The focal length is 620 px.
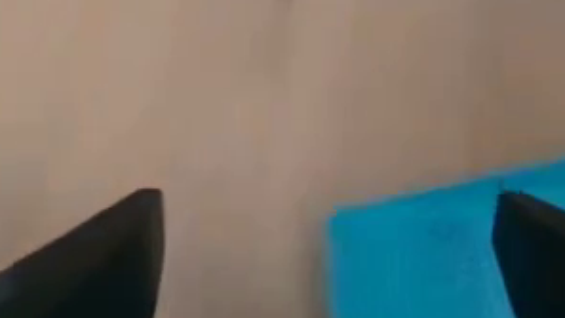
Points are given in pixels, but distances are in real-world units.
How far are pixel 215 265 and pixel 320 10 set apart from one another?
61mm

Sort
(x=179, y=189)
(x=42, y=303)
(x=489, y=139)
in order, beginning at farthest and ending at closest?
1. (x=489, y=139)
2. (x=179, y=189)
3. (x=42, y=303)

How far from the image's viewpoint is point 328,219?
4.96 inches

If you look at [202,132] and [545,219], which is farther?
[202,132]

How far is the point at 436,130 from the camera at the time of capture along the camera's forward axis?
14.1 centimetres

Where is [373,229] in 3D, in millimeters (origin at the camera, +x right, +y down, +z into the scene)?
(19, 14, 130)

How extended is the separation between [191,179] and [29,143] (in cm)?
3.0

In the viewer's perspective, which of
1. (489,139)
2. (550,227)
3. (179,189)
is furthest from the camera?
(489,139)

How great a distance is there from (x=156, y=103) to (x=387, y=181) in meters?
0.051

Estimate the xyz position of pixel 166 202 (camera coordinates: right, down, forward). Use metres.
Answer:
(-0.022, 0.008, 0.116)

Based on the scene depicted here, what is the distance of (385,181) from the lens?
0.438 ft

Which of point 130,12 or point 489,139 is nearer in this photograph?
point 130,12

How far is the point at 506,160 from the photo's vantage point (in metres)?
0.145

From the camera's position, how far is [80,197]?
11.1 cm

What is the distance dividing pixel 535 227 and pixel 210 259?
56 mm

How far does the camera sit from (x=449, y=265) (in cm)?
13.4

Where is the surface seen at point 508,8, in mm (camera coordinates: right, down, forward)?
(57, -38, 156)

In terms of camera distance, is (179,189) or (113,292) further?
(179,189)

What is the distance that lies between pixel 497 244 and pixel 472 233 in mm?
37

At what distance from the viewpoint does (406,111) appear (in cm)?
14.0

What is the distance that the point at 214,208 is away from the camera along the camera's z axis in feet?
0.389

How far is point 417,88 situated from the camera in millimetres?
142

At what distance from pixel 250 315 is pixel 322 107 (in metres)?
0.046
